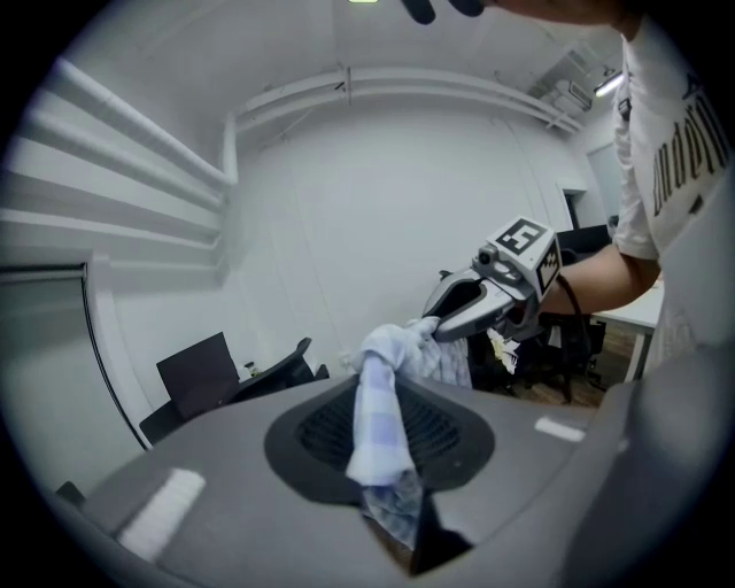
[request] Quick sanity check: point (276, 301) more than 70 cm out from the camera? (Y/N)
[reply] Y
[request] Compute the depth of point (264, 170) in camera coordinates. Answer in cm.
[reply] 129.0 cm
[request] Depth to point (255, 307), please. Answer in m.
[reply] 1.378 m
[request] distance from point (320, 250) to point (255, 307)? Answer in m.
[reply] 0.774 m
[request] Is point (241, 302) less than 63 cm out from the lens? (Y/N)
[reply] N
